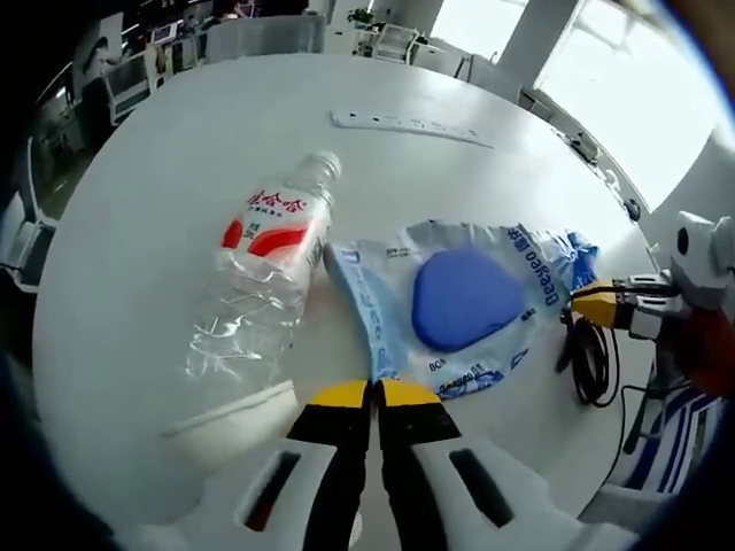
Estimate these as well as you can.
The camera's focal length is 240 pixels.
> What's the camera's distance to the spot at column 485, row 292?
176 mm.
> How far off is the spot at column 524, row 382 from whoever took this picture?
158 mm.
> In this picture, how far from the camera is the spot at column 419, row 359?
142 mm.
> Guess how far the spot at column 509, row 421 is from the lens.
139 mm.
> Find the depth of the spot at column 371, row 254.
168 mm.
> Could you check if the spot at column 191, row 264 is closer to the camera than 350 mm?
Yes.
